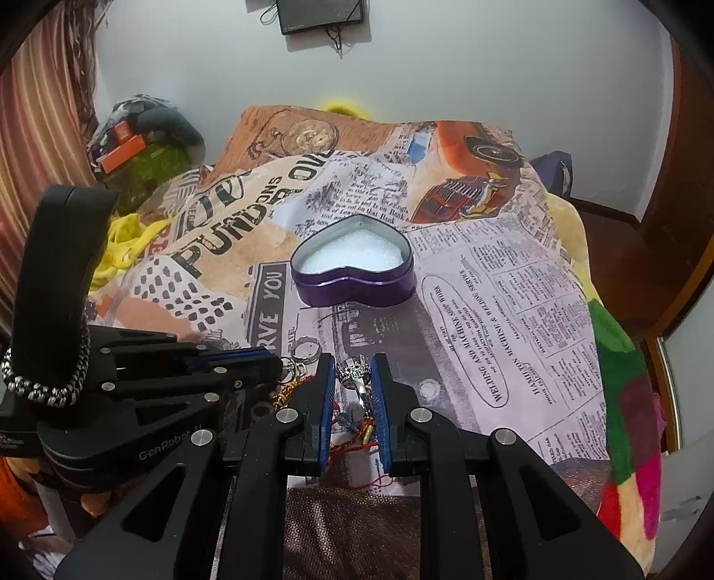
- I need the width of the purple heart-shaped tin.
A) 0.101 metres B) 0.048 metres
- A
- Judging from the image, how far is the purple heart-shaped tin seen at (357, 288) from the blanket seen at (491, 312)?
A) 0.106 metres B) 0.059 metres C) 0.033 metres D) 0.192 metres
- A
